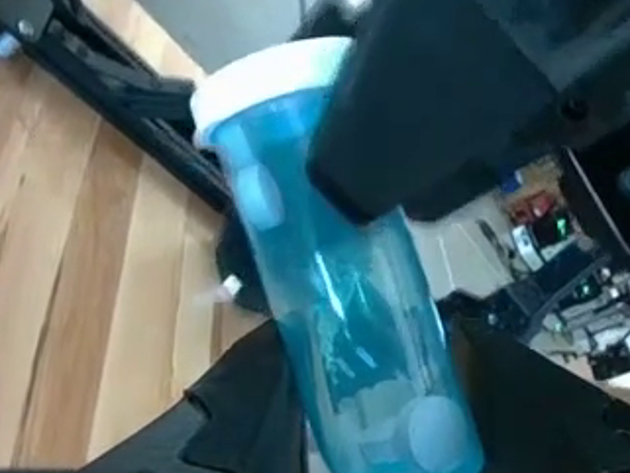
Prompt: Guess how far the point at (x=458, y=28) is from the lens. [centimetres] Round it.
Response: Roughly 9 centimetres from the viewpoint.

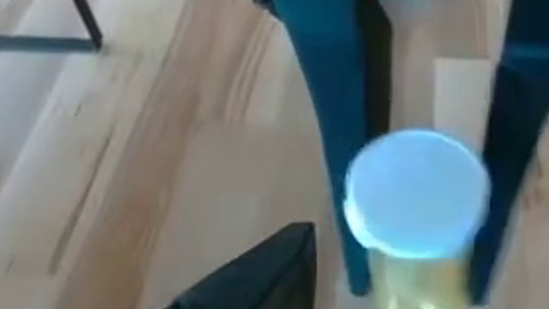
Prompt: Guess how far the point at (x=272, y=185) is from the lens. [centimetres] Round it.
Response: Roughly 33 centimetres from the viewpoint.

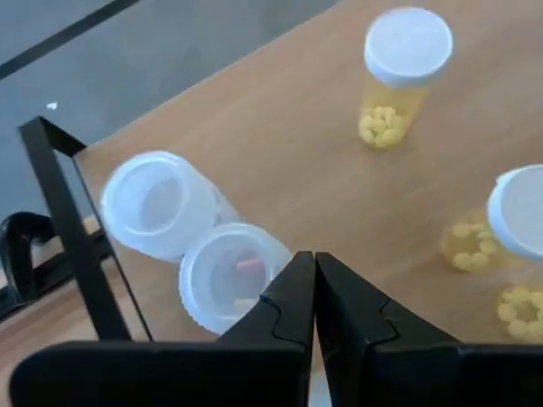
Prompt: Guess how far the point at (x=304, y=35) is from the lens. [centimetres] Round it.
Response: Roughly 19 centimetres from the viewpoint.

